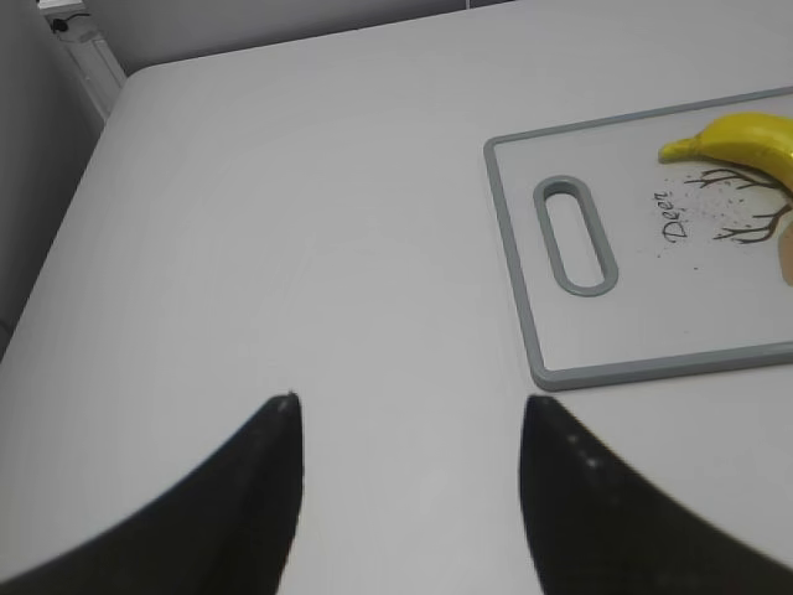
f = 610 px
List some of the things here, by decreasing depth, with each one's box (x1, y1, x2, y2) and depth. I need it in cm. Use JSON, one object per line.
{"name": "yellow banana", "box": [659, 113, 793, 192], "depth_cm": 41.2}
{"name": "white cutting board", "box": [486, 89, 793, 389], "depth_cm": 37.5}

